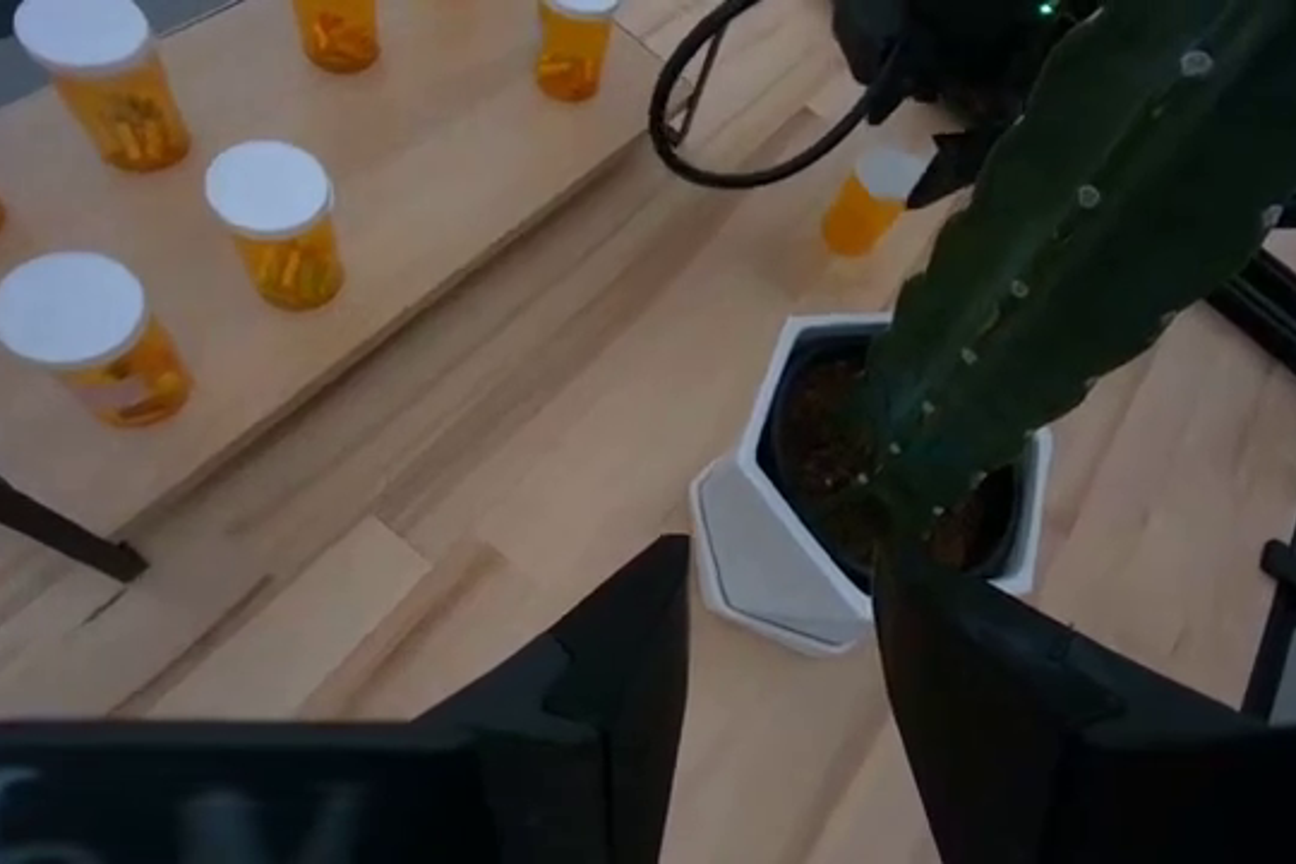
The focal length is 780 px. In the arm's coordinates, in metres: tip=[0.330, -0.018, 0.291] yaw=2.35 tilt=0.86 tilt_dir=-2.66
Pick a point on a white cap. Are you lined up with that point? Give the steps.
White cap: at (68, 301)
Spot straight below the gripper: (543, 750)
Offset right in the image ≈ -0.192 m
Offset up in the image ≈ 0.132 m
Image right, in the arm's axes = (cos(yaw), sin(yaw)) = (cos(2.35), sin(2.35)) = (-0.703, 0.711)
Image up, in the arm's axes = (-sin(yaw), cos(yaw)) = (-0.711, -0.703)
Move = offset right × image right + offset up × image up = -0.192 × (-0.703, 0.711) + 0.132 × (-0.711, -0.703) = (0.041, -0.229) m
New position = tip + move = (0.330, -0.018) + (0.041, -0.229) = (0.371, -0.247) m
Distance to move = √(0.041² + (-0.229)²) = 0.233 m
Lined up (within 0.02 m)? 0.233 ≥ 0.02, so no
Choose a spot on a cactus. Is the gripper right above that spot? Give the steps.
Cactus: at (1203, 94)
Spot straight below the gripper: (543, 750)
Offset right in the image ≈ 0.081 m
Offset up in the image ≈ 0.097 m
Image right, in the arm's axes = (cos(yaw), sin(yaw)) = (cos(2.35), sin(2.35)) = (-0.703, 0.711)
Image up, in the arm's axes = (-sin(yaw), cos(yaw)) = (-0.711, -0.703)
Move = offset right × image right + offset up × image up = 0.081 × (-0.703, 0.711) + 0.097 × (-0.711, -0.703) = (-0.126, -0.011) m
New position = tip + move = (0.330, -0.018) + (-0.126, -0.011) = (0.204, -0.029) m
Distance to move = √((-0.126)² + (-0.011)²) = 0.126 m
Lined up (within 0.02 m)? 0.126 ≥ 0.02, so no
